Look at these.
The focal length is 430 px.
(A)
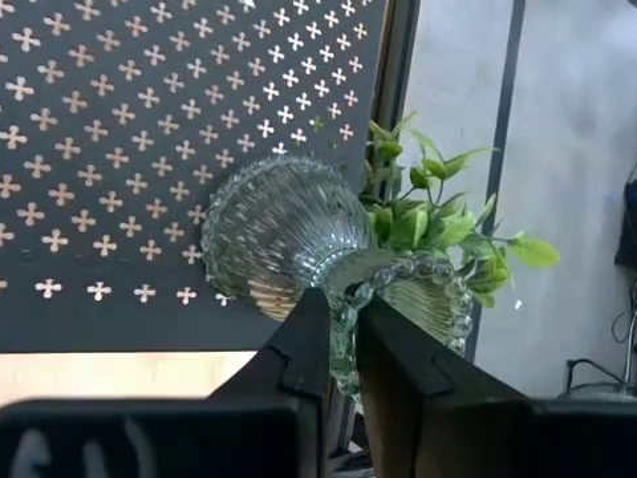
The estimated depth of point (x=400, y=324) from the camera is 8.4 cm.
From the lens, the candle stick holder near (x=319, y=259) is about 14.6 cm away.
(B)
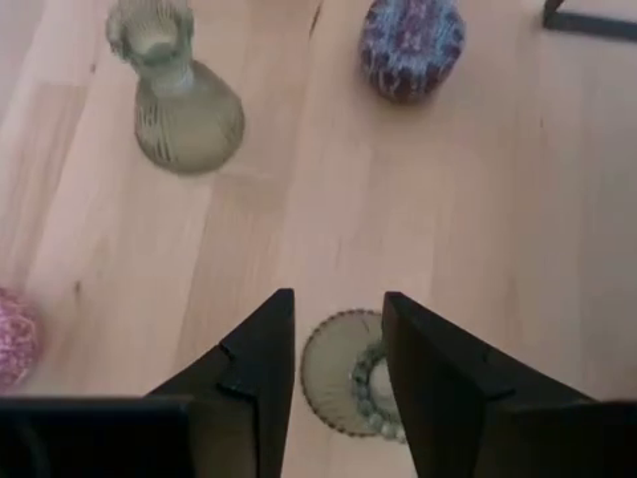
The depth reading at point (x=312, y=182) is 27.0 cm.
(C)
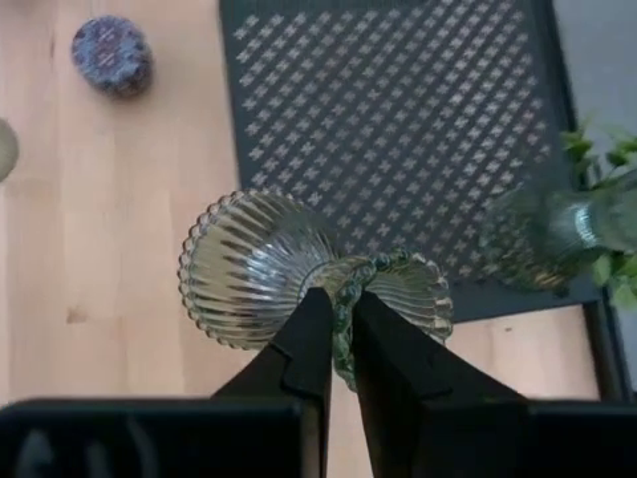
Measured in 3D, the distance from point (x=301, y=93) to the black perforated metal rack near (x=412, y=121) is 7.3 cm.
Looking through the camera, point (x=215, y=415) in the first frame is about 3.3 cm away.
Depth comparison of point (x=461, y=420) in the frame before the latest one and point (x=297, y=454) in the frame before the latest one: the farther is point (x=297, y=454) in the frame before the latest one.
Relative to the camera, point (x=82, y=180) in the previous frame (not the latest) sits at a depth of 26.0 cm.
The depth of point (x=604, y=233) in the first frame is 220.2 cm.
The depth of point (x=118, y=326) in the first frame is 15.7 cm.
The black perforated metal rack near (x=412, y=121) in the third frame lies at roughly 27.8 cm from the camera.
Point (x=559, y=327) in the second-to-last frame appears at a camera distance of 26.1 cm.
